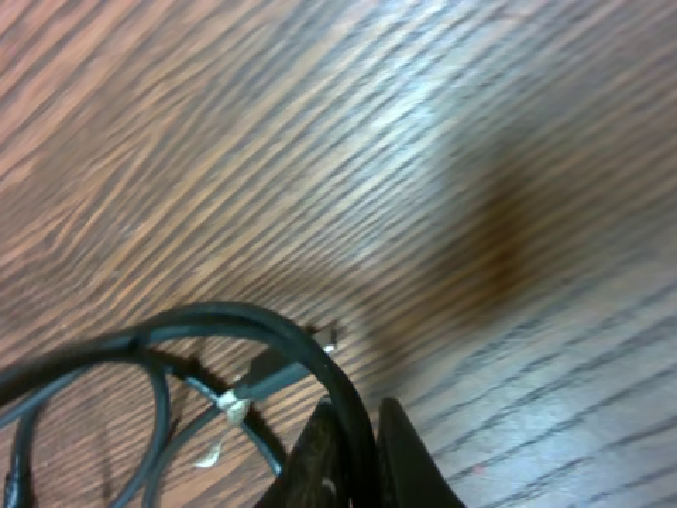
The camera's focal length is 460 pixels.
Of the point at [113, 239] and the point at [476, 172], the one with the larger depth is the point at [113, 239].
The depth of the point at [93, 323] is 15.3 cm.
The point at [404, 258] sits 11.5 cm from the camera.
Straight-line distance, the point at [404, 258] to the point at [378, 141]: 2.9 cm.
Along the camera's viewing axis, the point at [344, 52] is 10.7 cm out.
